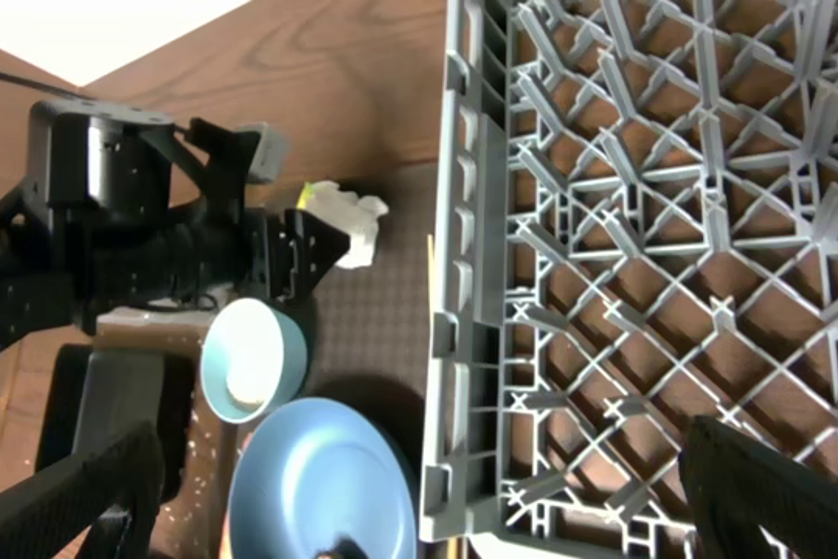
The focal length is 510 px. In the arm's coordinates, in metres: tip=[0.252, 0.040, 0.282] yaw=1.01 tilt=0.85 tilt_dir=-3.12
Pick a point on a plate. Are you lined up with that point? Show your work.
Plate: at (322, 489)
Going straight down, the gripper lands at: (652, 423)
Error right in the picture ≈ -0.288 m
Error up in the picture ≈ -0.066 m
Picture right, in the arm's axes = (cos(yaw), sin(yaw)) = (cos(1.01), sin(1.01)) = (0.532, 0.847)
Picture up, in the arm's axes = (-sin(yaw), cos(yaw)) = (-0.847, 0.532)
Move = error right × picture right + error up × picture up = -0.288 × (0.532, 0.847) + (-0.066) × (-0.847, 0.532) = (-0.097, -0.279) m
Target = tip + move = (0.252, 0.040) + (-0.097, -0.279) = (0.155, -0.239) m
Distance to move = √((-0.097)² + (-0.279)²) = 0.295 m
Lined up (within 0.02 m)? 0.295 ≥ 0.02, so no
